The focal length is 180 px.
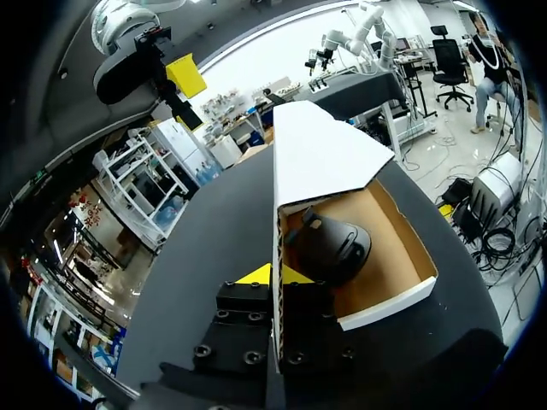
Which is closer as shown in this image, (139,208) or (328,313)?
(328,313)

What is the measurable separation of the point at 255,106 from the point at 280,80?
95.4 cm

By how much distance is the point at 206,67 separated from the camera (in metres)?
3.495

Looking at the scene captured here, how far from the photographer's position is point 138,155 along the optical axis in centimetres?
274.6

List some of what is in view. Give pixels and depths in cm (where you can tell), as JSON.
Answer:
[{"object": "stand", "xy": [335, 248], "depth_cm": 17.9}, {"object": "lid", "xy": [320, 154]}]

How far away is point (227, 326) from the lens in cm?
6.0

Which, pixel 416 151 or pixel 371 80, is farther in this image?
pixel 416 151

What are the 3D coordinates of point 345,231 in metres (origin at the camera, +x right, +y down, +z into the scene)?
(0.078, 0.035, 0.188)

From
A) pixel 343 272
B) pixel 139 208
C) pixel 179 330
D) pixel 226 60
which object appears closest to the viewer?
pixel 343 272

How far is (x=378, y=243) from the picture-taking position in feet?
0.561

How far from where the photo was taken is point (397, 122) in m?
1.198

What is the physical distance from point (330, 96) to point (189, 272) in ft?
3.790

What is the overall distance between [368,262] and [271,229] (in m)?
0.168

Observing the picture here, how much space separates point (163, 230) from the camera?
9.232 ft

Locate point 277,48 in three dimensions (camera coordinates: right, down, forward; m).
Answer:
(0.055, -3.864, 3.370)

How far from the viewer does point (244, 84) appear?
4024mm

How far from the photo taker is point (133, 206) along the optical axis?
2.280 metres

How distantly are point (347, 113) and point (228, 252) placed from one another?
111.8 centimetres
